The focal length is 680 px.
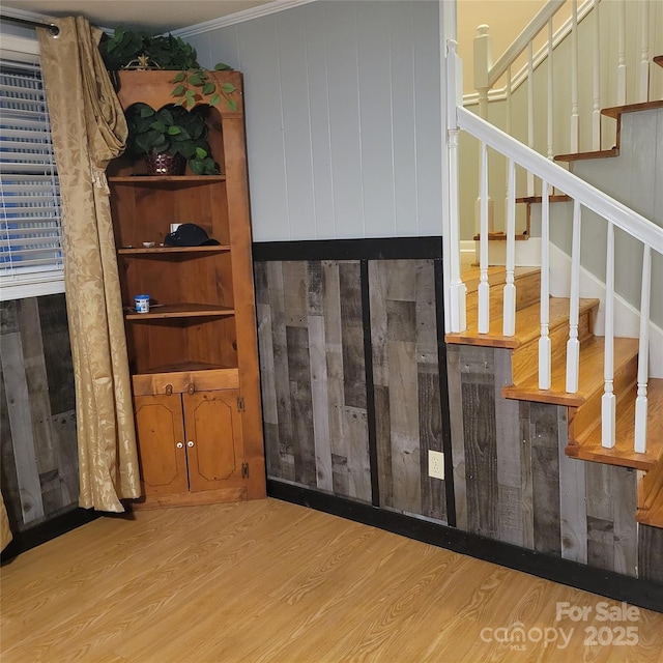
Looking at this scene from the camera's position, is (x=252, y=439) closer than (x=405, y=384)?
No

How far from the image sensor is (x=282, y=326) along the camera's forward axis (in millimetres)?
3227

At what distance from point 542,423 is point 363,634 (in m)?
0.98

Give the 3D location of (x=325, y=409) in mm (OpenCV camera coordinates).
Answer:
(-26, 363, 3145)

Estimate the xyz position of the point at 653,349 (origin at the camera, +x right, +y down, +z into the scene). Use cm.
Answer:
(144, 8, 303)

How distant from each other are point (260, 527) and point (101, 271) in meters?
1.34

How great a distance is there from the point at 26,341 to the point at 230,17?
1702 millimetres

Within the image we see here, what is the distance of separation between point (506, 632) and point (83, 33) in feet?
9.27

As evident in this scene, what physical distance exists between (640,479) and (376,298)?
1210 millimetres

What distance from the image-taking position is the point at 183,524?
312 cm

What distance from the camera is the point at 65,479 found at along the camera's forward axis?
3111 millimetres

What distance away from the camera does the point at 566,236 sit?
332 cm

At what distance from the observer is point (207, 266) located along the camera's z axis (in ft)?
11.4

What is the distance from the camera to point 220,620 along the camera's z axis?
239 cm

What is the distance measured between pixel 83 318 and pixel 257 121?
3.88 feet

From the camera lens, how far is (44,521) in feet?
9.91

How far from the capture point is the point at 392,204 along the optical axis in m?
2.77

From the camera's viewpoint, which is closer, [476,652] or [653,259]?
[476,652]

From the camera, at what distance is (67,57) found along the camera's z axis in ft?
9.21

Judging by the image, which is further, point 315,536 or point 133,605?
point 315,536

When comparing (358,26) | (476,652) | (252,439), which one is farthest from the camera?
(252,439)

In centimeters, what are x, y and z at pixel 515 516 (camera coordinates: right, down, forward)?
(71, 72, 262)

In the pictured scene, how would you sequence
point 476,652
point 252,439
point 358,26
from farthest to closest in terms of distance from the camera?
point 252,439 → point 358,26 → point 476,652
